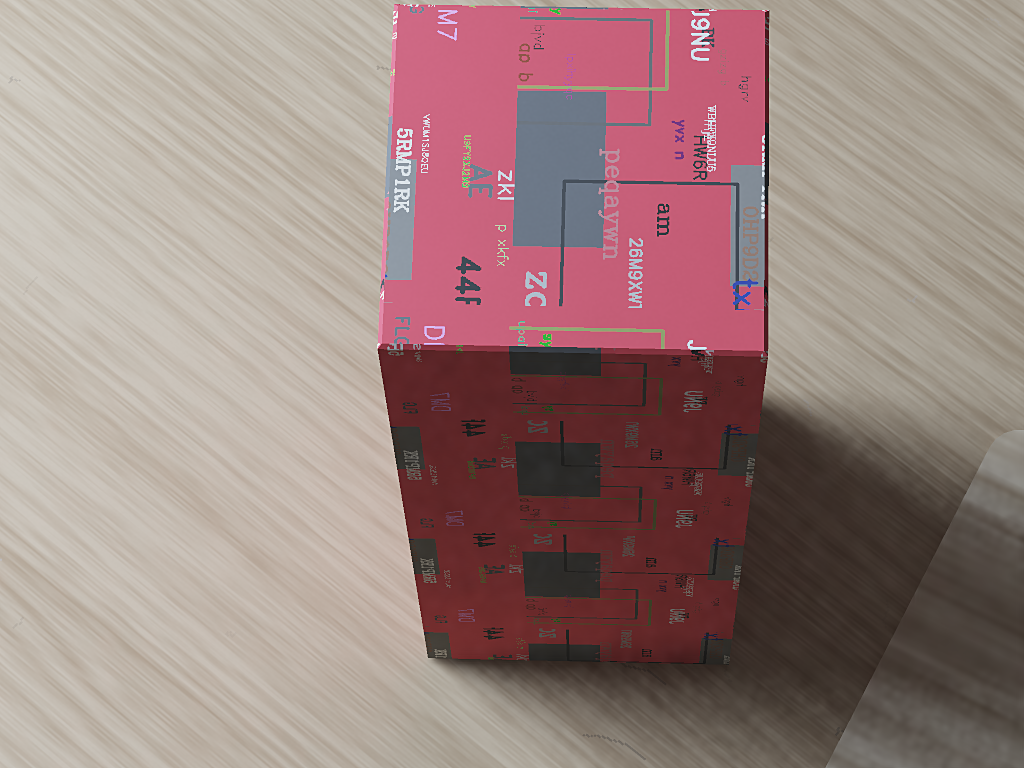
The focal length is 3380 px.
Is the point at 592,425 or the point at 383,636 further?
the point at 383,636

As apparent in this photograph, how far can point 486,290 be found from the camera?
2.009 ft

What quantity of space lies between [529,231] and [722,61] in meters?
0.05

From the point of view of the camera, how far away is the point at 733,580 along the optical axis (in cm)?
72.9

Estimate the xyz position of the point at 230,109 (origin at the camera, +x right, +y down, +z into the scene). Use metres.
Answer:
(-0.070, -0.069, 0.845)

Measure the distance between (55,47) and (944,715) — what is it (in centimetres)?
27.8

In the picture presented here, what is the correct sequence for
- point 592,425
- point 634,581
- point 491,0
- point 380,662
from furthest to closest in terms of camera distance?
point 491,0, point 380,662, point 634,581, point 592,425

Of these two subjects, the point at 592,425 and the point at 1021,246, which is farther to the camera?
the point at 1021,246

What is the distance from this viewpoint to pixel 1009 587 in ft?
2.61

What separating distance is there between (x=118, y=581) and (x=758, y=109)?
245 mm

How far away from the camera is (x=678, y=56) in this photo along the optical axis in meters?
0.63

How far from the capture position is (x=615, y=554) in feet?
2.35

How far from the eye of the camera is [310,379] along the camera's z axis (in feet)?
2.69

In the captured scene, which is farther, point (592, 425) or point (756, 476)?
point (756, 476)

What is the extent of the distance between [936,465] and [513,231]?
0.22 meters

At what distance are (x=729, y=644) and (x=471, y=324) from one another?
187 millimetres

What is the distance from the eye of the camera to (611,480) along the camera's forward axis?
0.67m

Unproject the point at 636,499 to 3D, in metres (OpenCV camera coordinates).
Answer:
(0.025, 0.023, 0.682)

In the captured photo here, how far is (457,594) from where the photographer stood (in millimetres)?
745

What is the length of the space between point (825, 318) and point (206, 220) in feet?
0.51

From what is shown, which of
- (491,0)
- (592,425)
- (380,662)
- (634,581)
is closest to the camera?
(592,425)

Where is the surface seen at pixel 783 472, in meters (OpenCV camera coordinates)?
(0.065, 0.021, 0.807)

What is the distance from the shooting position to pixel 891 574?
797 millimetres
